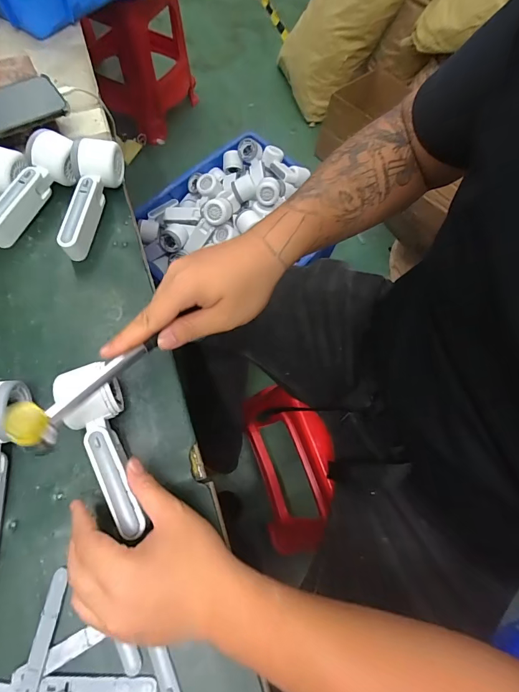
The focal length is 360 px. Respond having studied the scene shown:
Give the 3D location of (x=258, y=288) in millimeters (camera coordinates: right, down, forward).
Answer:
(-1, -52, 316)

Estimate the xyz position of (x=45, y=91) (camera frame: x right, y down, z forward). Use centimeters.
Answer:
(-29.6, -35.3, 45.5)

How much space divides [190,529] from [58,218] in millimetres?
413

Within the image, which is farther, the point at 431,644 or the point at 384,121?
the point at 384,121

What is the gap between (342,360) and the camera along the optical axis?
501mm

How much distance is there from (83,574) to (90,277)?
314mm

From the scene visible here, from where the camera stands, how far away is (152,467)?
1.249 ft

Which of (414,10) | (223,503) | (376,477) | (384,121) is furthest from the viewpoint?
(414,10)

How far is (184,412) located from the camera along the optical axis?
1.311ft

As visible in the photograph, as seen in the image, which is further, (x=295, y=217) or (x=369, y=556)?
(x=369, y=556)

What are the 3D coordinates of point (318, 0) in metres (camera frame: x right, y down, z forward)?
(0.233, -1.380, 1.351)

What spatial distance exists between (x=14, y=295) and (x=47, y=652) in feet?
1.16

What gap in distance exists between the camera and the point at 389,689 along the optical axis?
0.25 meters

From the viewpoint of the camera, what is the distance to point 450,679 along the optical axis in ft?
0.82

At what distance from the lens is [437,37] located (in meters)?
1.29

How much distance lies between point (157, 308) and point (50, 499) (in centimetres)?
22.7

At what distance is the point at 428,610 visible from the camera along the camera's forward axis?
40.9 cm

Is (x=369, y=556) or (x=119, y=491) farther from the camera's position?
(x=369, y=556)

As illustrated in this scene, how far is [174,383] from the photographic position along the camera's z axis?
0.41 meters

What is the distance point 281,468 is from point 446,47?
165.3 cm

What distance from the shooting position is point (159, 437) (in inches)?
15.30

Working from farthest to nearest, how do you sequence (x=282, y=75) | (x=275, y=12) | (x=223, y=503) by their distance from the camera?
(x=275, y=12) > (x=282, y=75) > (x=223, y=503)

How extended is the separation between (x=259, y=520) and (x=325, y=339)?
28.58 inches
